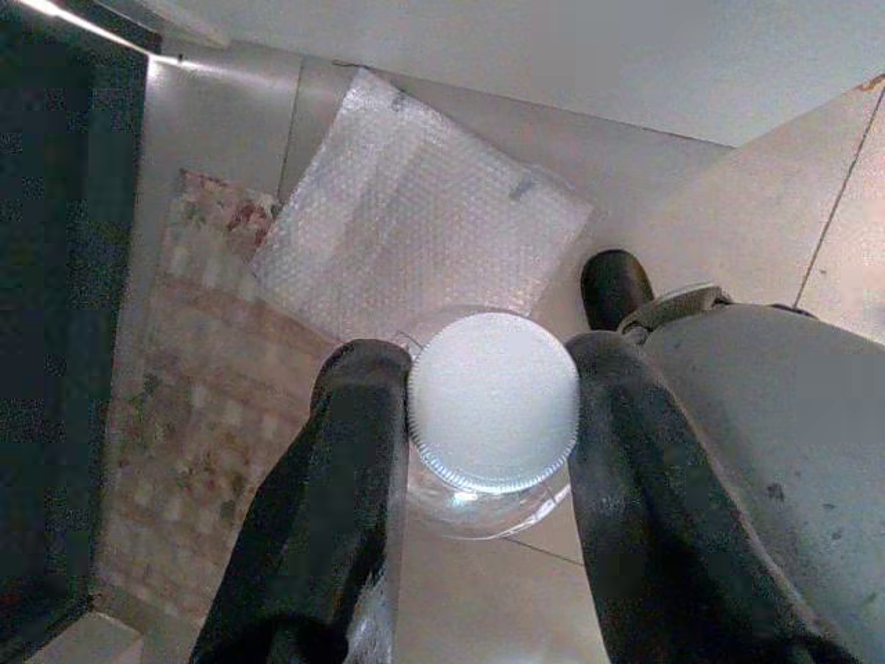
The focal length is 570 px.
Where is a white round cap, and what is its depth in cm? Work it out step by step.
Pixel: (492, 381)
Opposite edges: (493, 313), (493, 493)
Apparent span = 493 - 313 = 180 px
Actual span ≈ 2.9 cm
Distance from the camera = focal length * actual span / apparent span = 570 * 2.9 / 180 = 9.2 cm
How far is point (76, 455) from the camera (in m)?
0.793
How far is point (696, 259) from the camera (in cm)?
60.2
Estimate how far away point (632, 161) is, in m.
0.590
